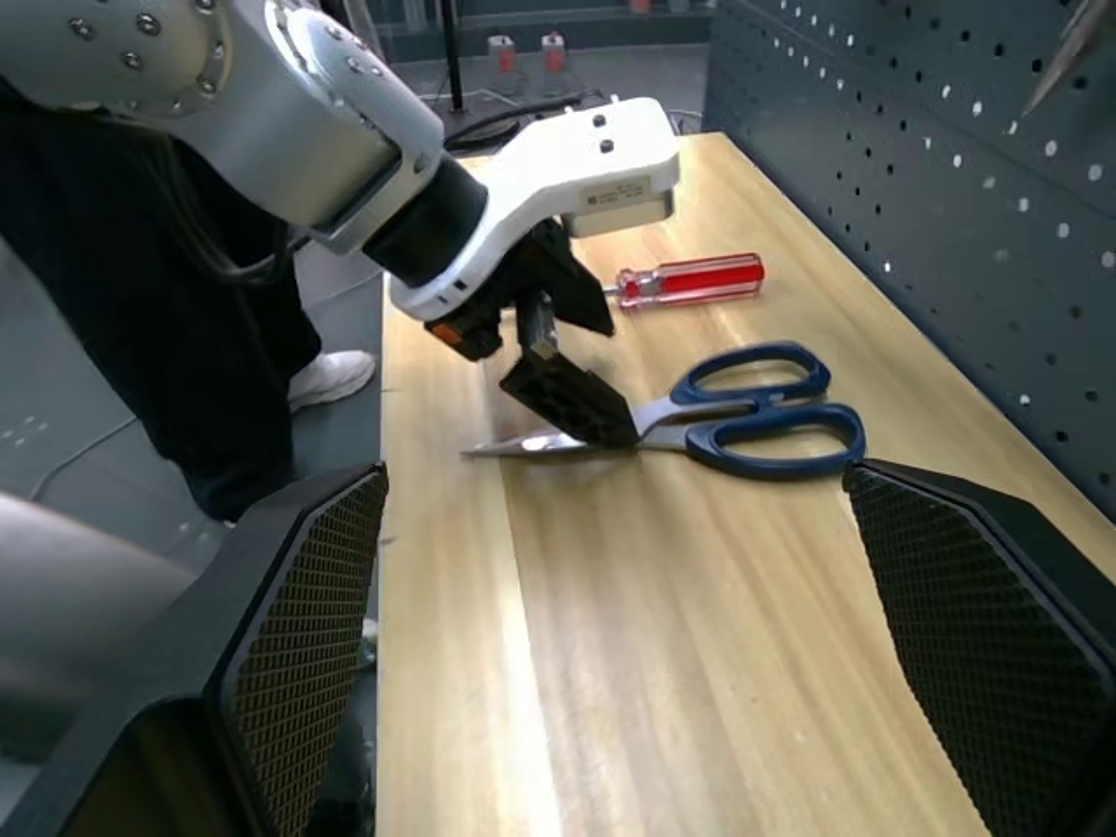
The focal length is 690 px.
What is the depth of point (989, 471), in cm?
30.1
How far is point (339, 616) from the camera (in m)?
0.082
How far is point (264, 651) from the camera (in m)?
0.063
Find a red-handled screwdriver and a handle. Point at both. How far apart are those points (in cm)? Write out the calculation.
Red-handled screwdriver: at (726, 278), depth ~ 40.0 cm
Handle: at (707, 440), depth ~ 31.1 cm
Gap across the image ~ 9.7 cm
Depth gap = 40.0 - 31.1 = 8.9 cm
Distance = sqrt(gap across the image**2 + depth gap**2) = sqrt(9.7**2 + 8.9**2) = 13.2 cm
